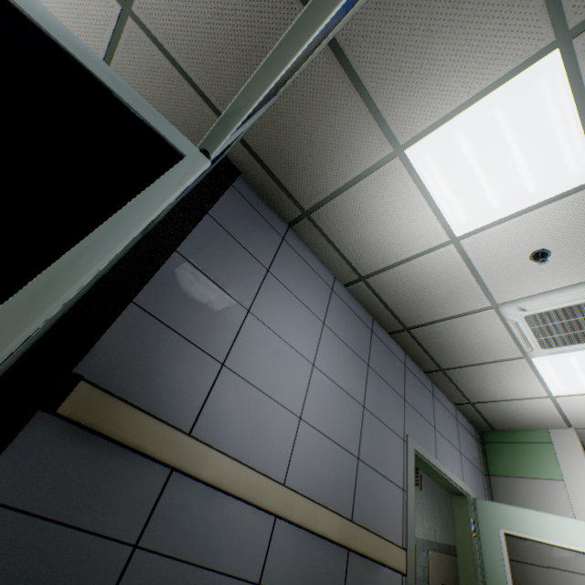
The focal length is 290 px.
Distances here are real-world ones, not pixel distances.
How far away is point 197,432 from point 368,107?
250cm

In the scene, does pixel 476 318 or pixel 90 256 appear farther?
pixel 476 318

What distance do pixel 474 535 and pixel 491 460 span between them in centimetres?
143

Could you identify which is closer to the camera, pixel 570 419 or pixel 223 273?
pixel 223 273

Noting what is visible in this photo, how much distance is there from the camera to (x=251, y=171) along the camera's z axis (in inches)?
108

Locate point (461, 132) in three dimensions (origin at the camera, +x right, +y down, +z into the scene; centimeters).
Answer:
(121, -115, 210)

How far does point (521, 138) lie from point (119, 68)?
10.3 ft

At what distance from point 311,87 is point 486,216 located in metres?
1.76

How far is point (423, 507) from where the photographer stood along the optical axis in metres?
4.92

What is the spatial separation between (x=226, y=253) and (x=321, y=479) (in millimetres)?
1926

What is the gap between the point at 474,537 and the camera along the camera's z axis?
12.2 ft

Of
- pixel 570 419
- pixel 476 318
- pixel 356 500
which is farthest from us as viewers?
pixel 570 419

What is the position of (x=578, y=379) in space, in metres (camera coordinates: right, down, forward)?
(3.49, 1.07, 3.57)

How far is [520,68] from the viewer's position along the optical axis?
70.7 inches

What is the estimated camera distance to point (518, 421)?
459 cm

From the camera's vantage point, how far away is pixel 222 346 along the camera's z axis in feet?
6.70

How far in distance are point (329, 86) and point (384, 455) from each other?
10.9 ft

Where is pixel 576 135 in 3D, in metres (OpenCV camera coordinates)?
(1.89, -1.04, 1.94)

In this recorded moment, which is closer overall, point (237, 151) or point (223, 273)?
point (223, 273)

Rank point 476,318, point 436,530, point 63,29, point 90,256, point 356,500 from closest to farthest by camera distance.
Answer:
point 90,256
point 63,29
point 356,500
point 476,318
point 436,530

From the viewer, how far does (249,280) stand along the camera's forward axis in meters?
2.43

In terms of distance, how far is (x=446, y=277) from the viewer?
9.90 feet

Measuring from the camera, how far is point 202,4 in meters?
1.97
